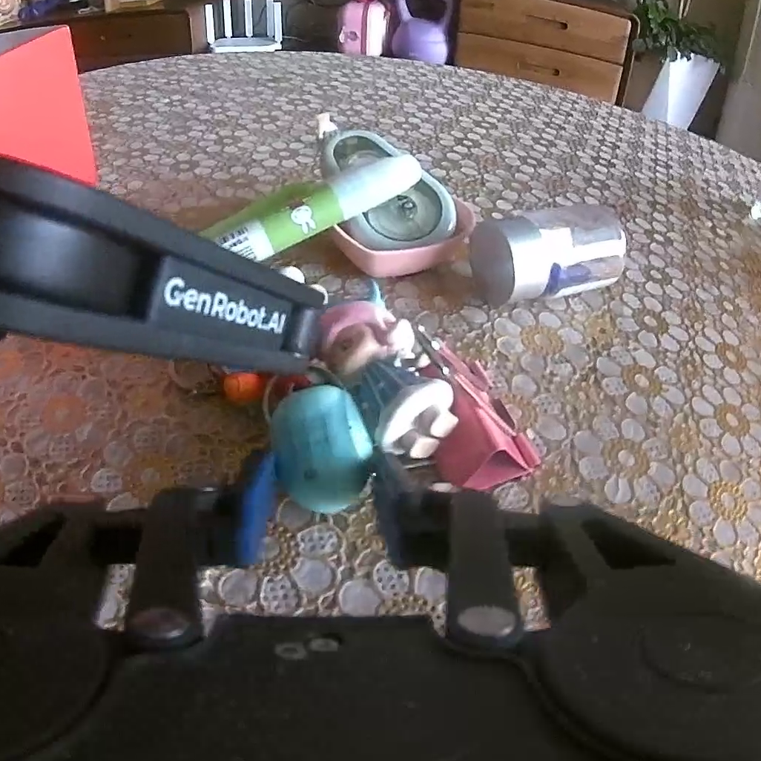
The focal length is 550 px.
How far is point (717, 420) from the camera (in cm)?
19.4
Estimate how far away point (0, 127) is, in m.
0.23
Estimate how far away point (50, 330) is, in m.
0.06
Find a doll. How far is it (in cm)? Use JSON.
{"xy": [405, 409], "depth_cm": 16.0}
